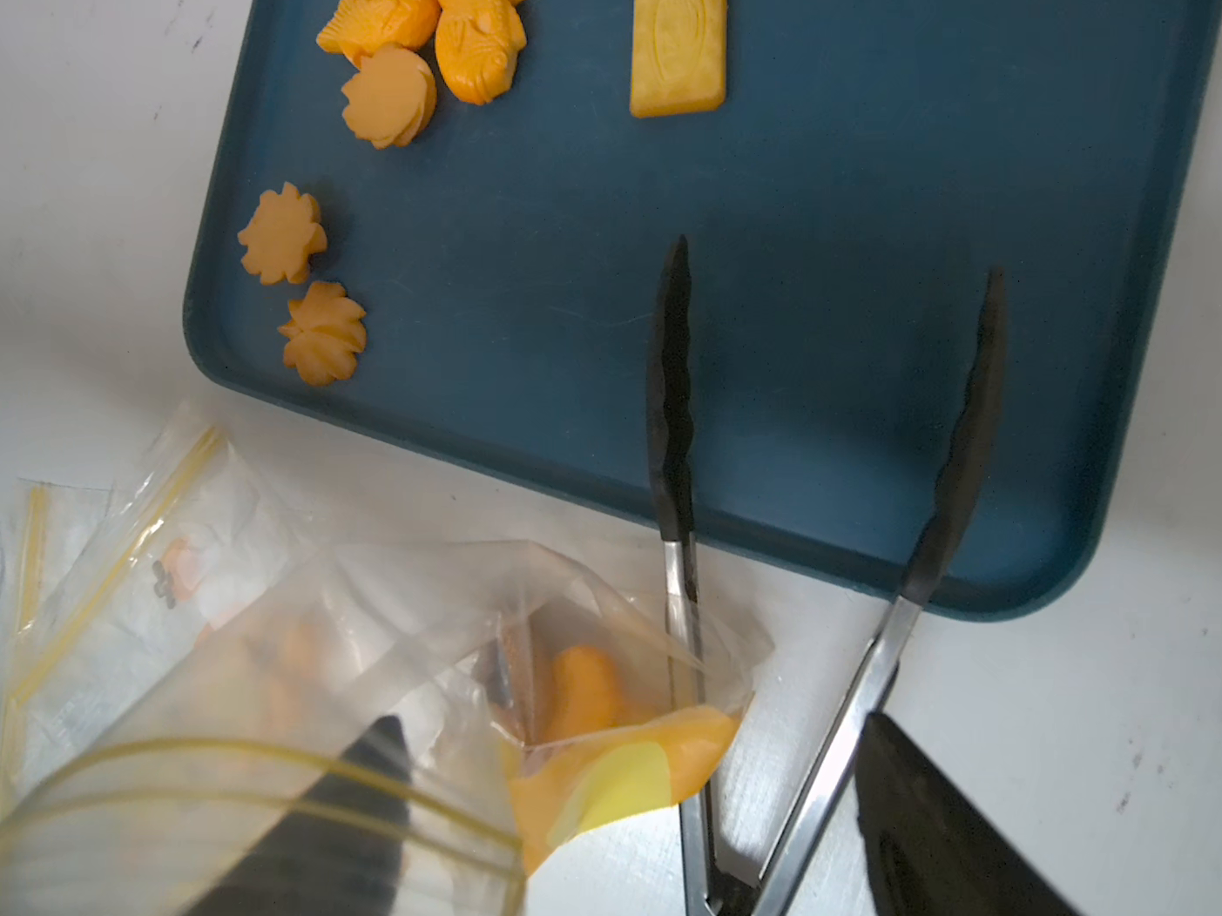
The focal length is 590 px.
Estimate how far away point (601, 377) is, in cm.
22.6
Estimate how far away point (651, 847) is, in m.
0.214
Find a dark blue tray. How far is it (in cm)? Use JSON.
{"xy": [904, 179], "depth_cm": 20.1}
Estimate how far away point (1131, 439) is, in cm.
18.3
